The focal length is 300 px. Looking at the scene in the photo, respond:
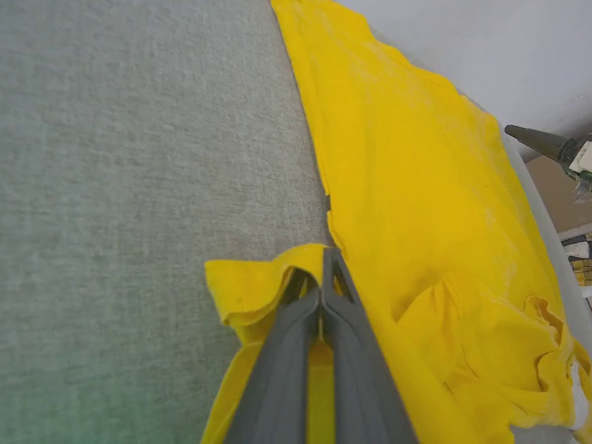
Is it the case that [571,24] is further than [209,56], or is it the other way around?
[571,24]

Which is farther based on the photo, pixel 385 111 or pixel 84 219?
pixel 385 111

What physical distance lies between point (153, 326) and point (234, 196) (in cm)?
5.1

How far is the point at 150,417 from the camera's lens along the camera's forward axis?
0.083 metres

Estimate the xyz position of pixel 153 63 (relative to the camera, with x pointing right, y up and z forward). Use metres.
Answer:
(-0.056, 0.063, 0.123)

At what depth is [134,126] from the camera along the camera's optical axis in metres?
0.108

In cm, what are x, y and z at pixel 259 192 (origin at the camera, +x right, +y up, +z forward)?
(-1.5, 1.2, 12.5)

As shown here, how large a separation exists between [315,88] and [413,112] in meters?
0.101

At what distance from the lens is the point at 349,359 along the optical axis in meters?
0.063

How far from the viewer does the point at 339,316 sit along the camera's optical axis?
0.073 m

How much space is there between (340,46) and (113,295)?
0.201 m

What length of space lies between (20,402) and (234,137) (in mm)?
101

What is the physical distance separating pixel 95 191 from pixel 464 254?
0.641ft

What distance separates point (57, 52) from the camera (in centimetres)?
10.5

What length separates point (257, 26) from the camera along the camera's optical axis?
171 mm

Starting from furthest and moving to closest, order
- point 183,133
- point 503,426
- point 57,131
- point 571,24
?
point 571,24 > point 503,426 > point 183,133 > point 57,131

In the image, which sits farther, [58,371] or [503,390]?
[503,390]

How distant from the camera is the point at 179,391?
88mm

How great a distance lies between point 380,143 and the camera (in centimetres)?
18.4

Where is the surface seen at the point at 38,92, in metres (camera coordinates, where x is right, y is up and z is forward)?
(-0.078, 0.040, 0.097)

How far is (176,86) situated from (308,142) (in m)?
0.062

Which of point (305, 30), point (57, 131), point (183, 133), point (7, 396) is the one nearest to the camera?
point (7, 396)

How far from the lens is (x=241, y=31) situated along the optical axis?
0.161 metres
